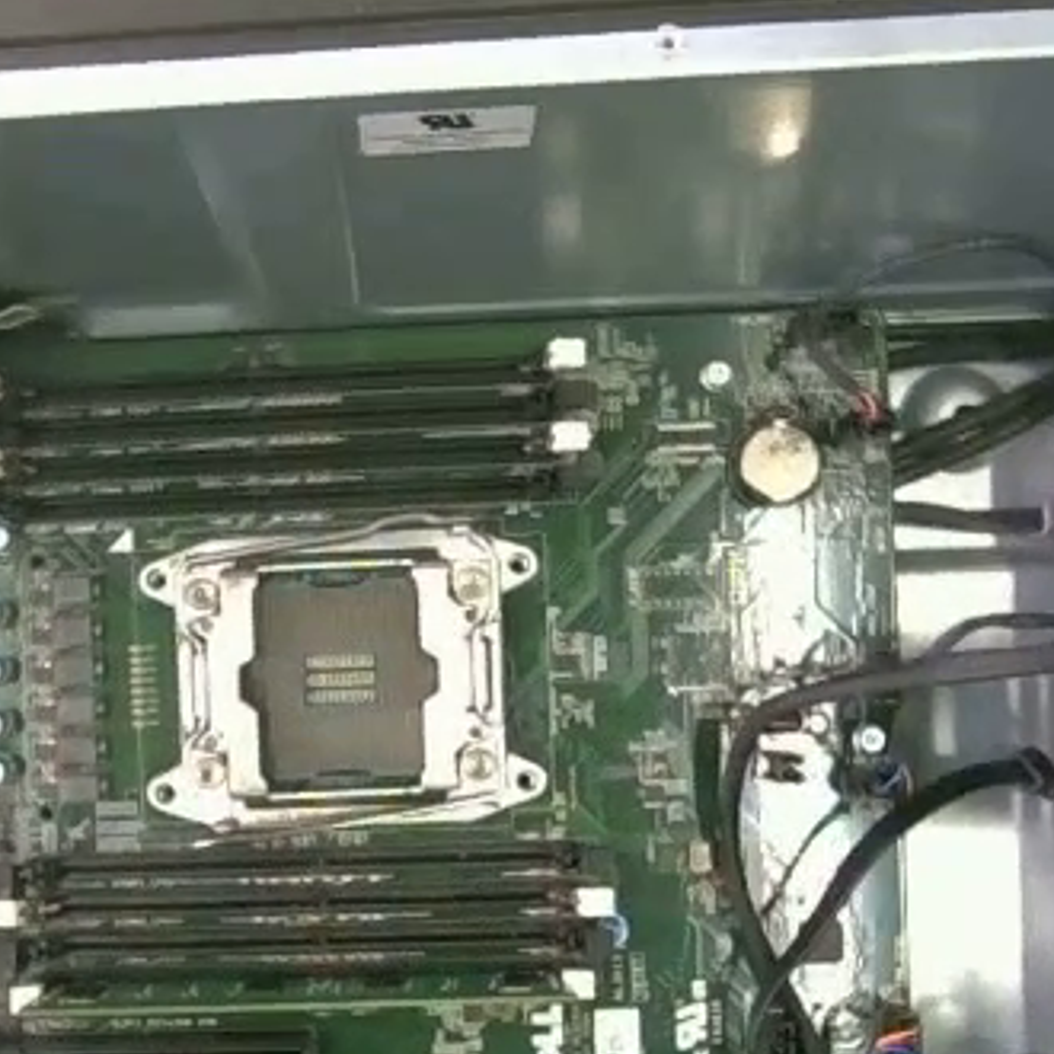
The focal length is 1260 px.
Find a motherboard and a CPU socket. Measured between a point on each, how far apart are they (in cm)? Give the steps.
Motherboard: at (228, 710), depth ≈ 32.2 cm
CPU socket: at (340, 653), depth ≈ 32.6 cm
Gap in the image plane ≈ 3.2 cm
Depth gap = 32.6 − 32.2 = 0.4 cm
Total distance = √(gap in the image plane² + depth gap²) = √(3.2² + 0.4²) = 3.2 cm
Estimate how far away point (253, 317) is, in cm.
32.3
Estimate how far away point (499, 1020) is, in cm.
32.7
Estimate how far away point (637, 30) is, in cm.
17.7
